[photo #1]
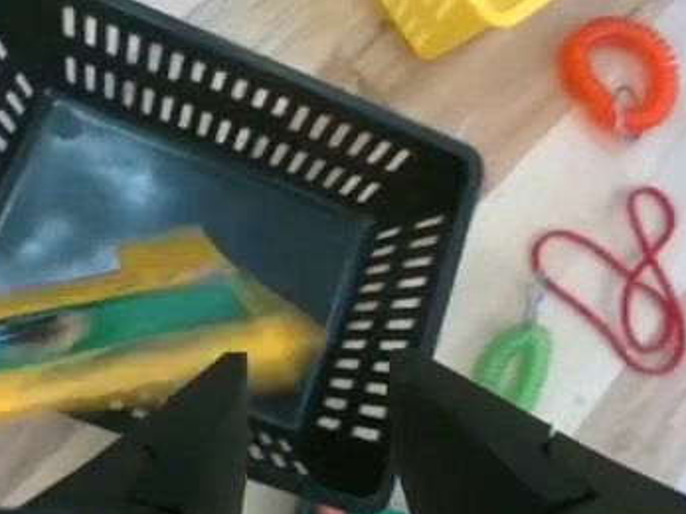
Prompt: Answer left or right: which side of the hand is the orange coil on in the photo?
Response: right

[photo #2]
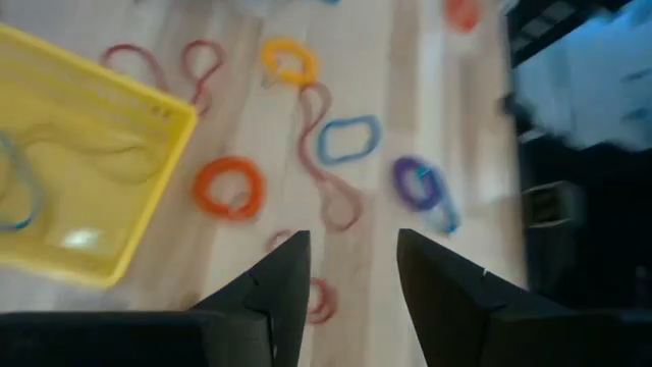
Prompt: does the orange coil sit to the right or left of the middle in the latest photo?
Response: left

